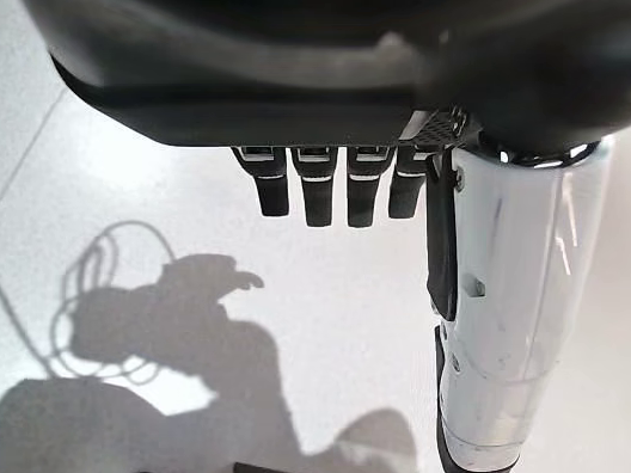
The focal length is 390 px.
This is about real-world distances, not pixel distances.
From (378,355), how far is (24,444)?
0.458 meters

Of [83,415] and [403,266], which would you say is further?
[403,266]

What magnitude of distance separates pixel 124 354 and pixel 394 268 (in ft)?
1.392

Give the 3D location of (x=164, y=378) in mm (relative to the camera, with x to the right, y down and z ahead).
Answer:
(-190, 180, 501)

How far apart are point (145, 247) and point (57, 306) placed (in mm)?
116

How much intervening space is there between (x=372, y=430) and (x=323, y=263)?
0.889ft

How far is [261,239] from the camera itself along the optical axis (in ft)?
1.948

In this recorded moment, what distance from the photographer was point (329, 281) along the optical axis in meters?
0.620

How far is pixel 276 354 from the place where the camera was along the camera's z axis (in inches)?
22.07

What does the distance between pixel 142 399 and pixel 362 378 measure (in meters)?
0.309

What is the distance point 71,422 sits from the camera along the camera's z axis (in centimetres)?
45.5

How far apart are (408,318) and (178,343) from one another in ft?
1.202

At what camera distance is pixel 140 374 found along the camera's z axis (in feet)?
1.615

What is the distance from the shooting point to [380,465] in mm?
579

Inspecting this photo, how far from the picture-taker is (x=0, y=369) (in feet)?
1.462

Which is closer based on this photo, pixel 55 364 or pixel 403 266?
pixel 55 364

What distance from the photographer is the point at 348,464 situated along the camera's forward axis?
561 mm

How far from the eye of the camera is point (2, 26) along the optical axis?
52.2cm

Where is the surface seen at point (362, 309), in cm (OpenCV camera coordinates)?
(7.8, 12.1, 63.0)

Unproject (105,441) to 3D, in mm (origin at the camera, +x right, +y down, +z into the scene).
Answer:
(-243, 239, 462)
